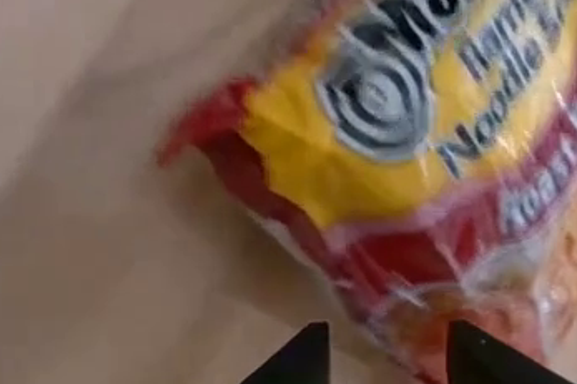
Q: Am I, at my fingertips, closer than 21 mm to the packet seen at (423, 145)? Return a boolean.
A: False
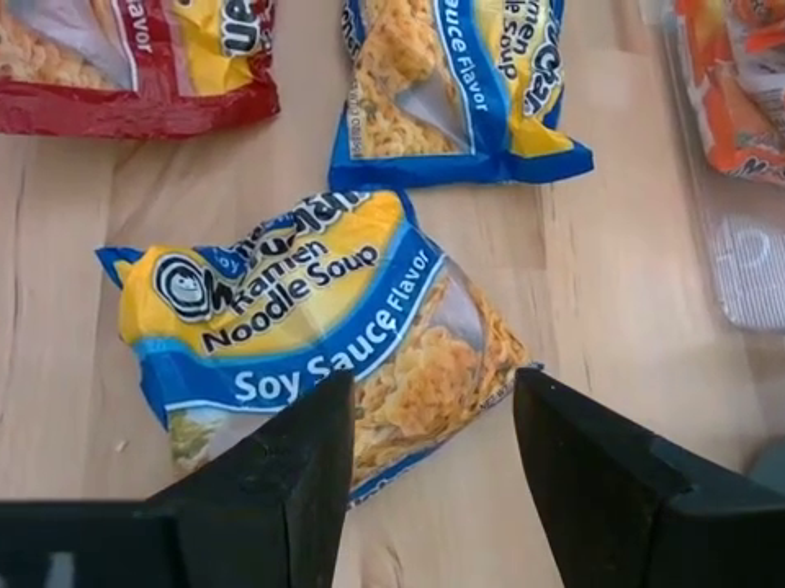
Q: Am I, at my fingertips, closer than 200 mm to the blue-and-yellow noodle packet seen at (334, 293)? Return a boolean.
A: True
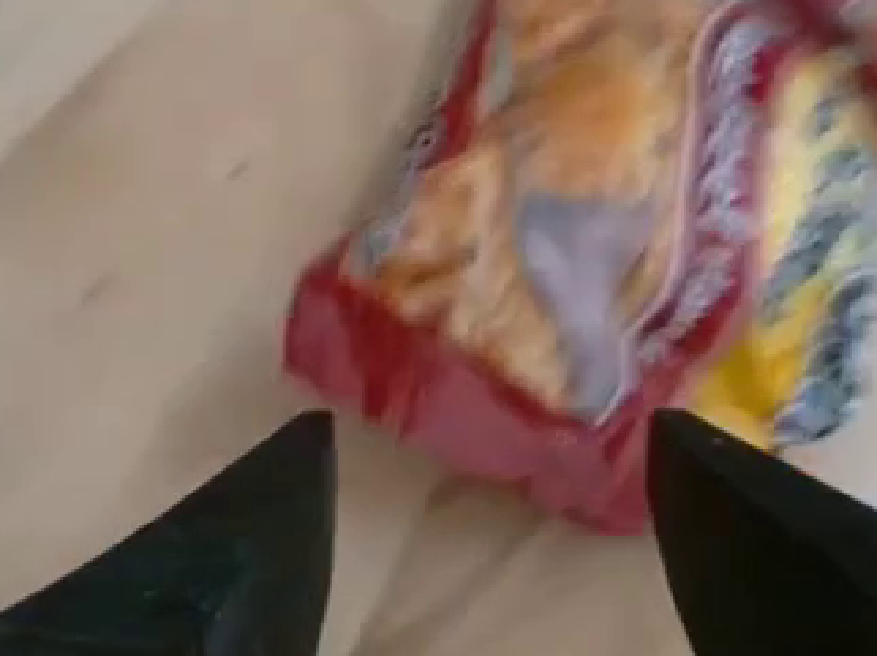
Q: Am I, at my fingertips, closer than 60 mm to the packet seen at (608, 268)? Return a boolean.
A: True
